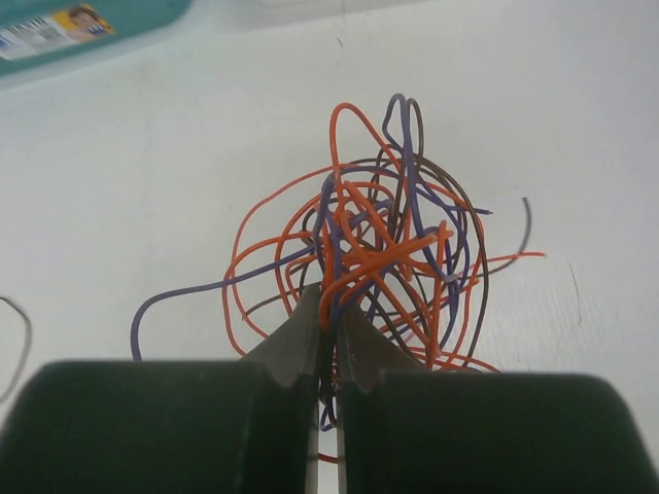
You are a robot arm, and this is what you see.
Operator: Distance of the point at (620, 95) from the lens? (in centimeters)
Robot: 35.1 cm.
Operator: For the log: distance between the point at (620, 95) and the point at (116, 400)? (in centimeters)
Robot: 44.7 cm.
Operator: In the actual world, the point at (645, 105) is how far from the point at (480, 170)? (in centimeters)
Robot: 15.1 cm.
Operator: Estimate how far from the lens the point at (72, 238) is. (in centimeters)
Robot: 40.3 cm.
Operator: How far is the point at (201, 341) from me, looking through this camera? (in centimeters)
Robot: 36.0 cm.
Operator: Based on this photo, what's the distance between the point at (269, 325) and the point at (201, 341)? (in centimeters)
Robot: 6.4 cm.
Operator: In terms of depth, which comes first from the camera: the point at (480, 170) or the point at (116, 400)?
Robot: The point at (116, 400).
